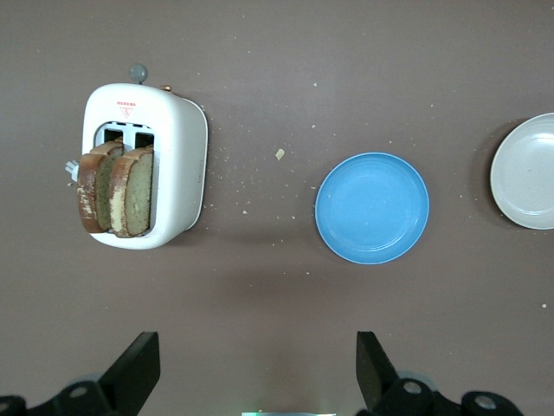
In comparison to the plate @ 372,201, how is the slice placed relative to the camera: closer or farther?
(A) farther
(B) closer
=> (B)
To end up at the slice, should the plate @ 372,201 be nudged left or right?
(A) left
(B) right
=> (A)
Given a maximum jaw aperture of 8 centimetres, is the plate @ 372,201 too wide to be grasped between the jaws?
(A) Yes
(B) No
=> (A)
